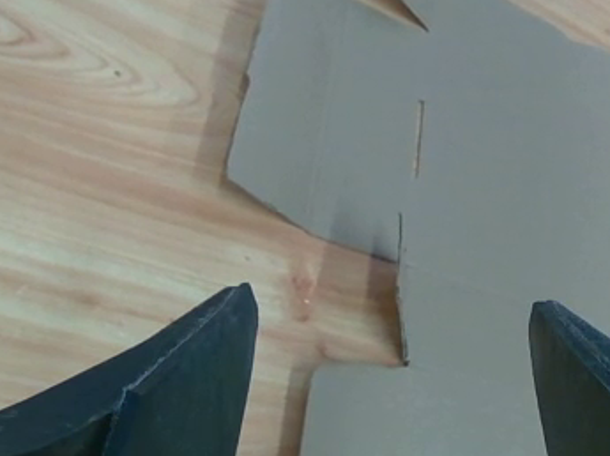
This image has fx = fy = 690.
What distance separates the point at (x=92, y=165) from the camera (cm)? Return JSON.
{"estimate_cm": 34.8}
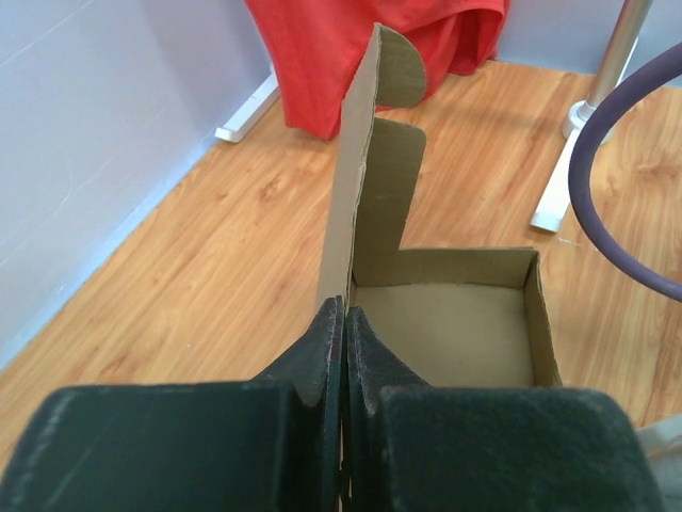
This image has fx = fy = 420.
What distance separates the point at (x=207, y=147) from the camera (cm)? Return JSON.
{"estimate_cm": 66.2}
